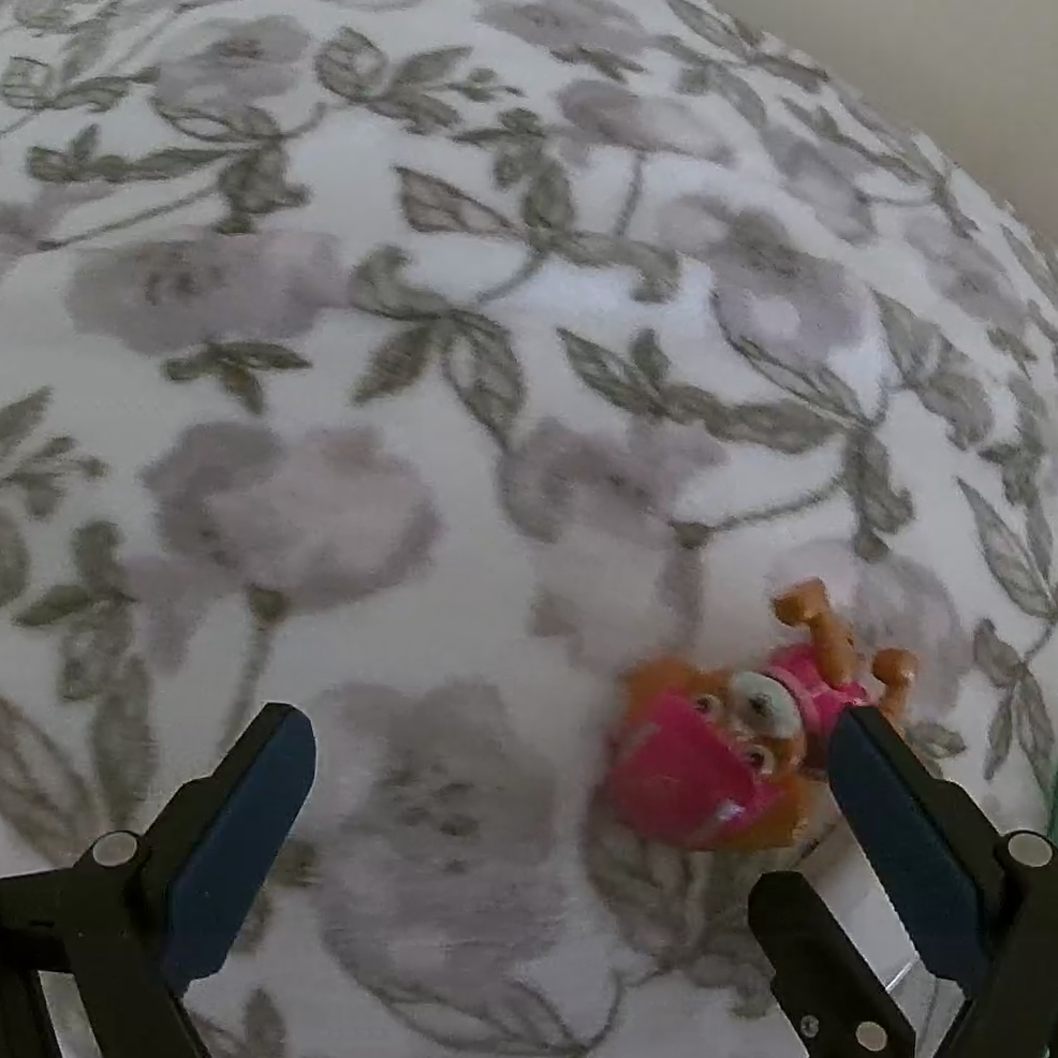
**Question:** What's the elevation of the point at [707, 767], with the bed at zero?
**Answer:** Its height is 3.3 centimetres.

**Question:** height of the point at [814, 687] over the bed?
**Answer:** It's 2.2 centimetres up.

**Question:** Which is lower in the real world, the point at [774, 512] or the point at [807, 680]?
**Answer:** The point at [774, 512] is lower.

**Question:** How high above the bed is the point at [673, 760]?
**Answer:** It's 2.9 centimetres up.

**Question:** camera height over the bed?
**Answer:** The camera is at 13.9 centimetres.

